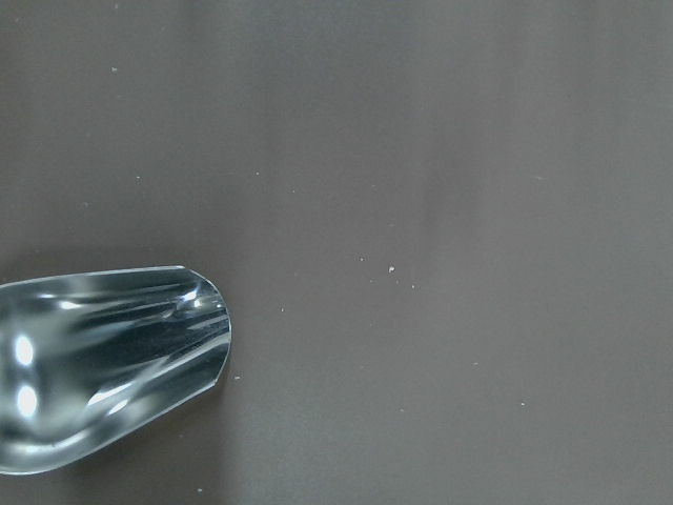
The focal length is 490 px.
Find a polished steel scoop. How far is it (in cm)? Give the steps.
Location: (106, 349)
Endpoints: (105, 271), (118, 438)
Size in the image = sqrt((118 - 105)^2 + (438 - 271)^2) = 168 px
Actual size: about 9.2 cm
Depth = focal length * actual size / size in the image = 490 * 9.2 / 168 = 26.8 cm
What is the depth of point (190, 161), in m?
0.294
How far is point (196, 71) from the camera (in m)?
0.292
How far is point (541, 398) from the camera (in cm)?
31.6
